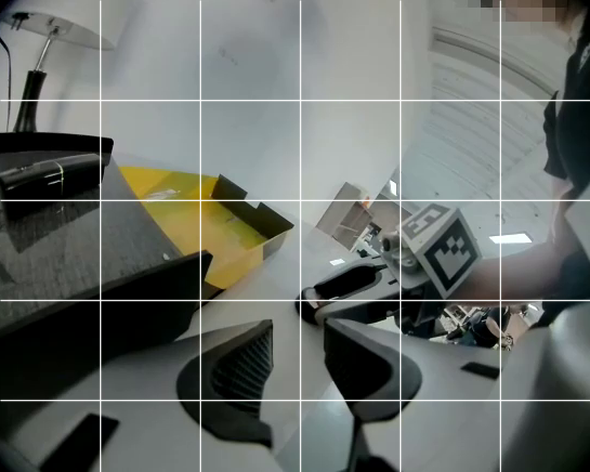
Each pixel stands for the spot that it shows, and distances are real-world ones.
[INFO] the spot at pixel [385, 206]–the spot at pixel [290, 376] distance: 604.0 cm
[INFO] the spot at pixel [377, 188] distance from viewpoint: 167.9 cm
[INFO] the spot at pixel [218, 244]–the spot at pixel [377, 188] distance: 187.4 cm
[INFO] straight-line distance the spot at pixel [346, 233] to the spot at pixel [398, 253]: 122.6 cm
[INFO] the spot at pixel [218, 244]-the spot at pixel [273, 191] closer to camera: The spot at pixel [218, 244]
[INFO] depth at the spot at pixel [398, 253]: 16.9 cm
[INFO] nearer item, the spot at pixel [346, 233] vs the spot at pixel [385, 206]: The spot at pixel [346, 233]
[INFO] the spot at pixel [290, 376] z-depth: 11.3 cm
